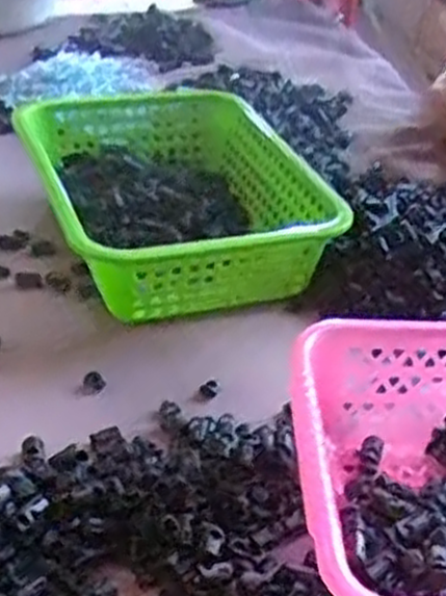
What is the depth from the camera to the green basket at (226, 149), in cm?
74.2
